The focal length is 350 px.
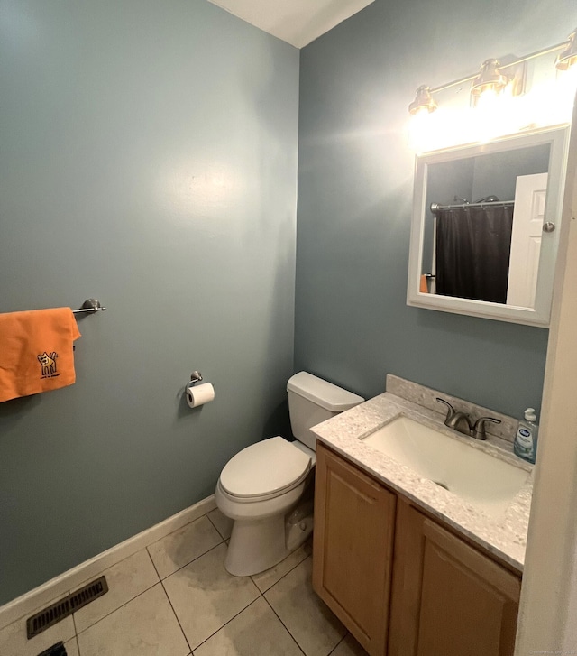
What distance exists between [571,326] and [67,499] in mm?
1806

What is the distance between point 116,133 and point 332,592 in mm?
1963

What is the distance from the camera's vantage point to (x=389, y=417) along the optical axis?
143 centimetres

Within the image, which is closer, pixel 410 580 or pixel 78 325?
pixel 410 580

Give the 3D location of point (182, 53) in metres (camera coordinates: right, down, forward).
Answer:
(-0.45, -1.16, 1.49)

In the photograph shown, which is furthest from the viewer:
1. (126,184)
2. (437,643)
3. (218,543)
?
(218,543)

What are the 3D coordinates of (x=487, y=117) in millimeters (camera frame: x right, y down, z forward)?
(677, -716, 1205)

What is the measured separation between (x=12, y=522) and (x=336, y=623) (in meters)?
1.34

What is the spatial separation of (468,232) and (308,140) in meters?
1.03

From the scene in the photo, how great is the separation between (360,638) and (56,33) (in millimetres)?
2348

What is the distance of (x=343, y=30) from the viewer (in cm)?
163

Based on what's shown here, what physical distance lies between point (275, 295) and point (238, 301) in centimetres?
25

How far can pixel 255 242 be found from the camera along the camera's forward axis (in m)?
1.88

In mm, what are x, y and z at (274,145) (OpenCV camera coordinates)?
(-73, -955, 1854)

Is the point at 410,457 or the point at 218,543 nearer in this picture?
the point at 410,457

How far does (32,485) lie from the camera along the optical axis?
54.7 inches

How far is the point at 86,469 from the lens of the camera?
4.98 feet

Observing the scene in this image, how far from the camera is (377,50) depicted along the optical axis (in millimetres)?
1508

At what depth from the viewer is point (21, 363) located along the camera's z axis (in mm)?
1209

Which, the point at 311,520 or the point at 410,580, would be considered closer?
the point at 410,580

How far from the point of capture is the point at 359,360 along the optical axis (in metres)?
1.78

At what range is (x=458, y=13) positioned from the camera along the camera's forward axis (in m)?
1.25

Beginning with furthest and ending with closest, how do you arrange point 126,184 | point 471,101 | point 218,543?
point 218,543, point 126,184, point 471,101
